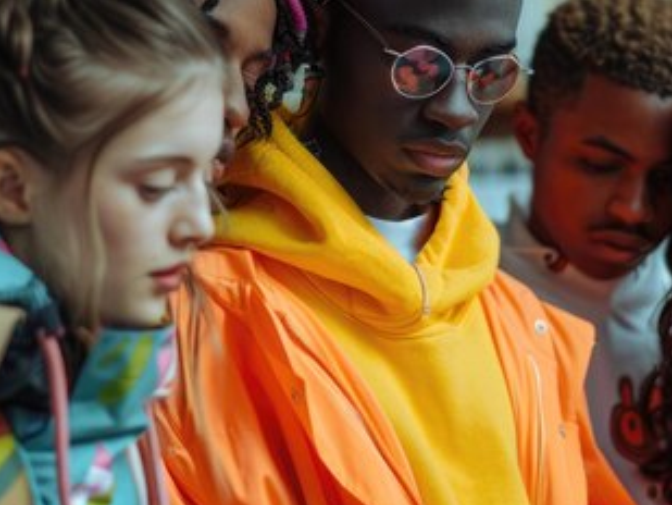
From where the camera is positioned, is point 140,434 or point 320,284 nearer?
point 140,434

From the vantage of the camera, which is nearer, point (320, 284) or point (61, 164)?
point (61, 164)

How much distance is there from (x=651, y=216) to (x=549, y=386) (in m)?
0.44

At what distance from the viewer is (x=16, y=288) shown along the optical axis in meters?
1.01

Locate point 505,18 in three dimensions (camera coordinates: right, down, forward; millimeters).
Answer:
(157, -216, 1485)

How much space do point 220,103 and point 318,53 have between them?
0.44 meters

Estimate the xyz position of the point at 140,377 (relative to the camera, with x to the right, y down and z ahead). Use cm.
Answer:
(-13, 8, 107)

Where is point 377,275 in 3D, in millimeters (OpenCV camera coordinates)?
(37, 20, 1431)

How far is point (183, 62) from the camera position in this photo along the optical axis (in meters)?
1.08

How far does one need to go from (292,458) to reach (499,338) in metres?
0.27

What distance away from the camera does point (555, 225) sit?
206 cm

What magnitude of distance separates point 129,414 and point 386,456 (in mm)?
378

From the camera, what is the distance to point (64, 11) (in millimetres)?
1063

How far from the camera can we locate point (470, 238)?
158 centimetres

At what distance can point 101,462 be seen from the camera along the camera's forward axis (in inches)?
43.1

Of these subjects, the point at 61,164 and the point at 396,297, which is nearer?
the point at 61,164

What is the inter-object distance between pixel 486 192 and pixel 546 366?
178cm

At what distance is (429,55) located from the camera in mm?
1458

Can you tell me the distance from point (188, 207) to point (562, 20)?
1.14 metres

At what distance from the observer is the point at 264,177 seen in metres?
1.47

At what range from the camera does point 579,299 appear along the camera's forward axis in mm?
2048
